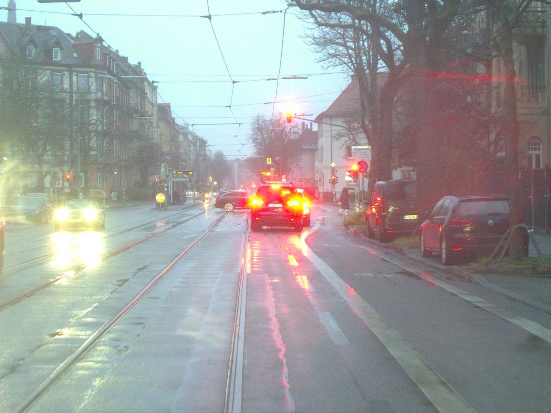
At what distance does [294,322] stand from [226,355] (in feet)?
8.65

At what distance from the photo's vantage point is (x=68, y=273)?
810 inches

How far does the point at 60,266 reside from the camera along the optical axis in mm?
22430

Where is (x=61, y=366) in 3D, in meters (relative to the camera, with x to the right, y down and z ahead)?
(-1.84, 1.37, 10.12)

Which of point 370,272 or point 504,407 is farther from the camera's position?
point 370,272

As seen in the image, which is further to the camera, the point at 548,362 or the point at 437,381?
the point at 548,362

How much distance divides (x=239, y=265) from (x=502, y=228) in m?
5.40

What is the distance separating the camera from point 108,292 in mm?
17135

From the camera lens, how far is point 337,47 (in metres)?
50.4

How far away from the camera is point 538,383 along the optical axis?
9.58m

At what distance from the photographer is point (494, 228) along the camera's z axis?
23790 millimetres

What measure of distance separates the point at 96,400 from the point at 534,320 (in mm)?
7130

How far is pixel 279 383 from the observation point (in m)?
9.16

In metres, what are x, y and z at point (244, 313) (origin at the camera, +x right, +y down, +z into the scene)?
(-0.39, 1.34, 14.92)

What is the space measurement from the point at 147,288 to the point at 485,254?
8695 mm

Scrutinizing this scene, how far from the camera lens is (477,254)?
23926 millimetres

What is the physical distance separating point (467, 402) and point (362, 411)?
94 centimetres

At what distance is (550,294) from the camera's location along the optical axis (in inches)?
699

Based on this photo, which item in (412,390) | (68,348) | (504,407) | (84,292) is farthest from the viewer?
(84,292)

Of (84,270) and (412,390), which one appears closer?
(412,390)

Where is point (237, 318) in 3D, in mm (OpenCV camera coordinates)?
(-442, 1305, 13852)

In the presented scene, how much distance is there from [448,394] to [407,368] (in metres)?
1.25

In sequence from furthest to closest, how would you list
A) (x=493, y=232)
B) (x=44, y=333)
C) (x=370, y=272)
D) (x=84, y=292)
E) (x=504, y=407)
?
(x=493, y=232), (x=370, y=272), (x=84, y=292), (x=44, y=333), (x=504, y=407)
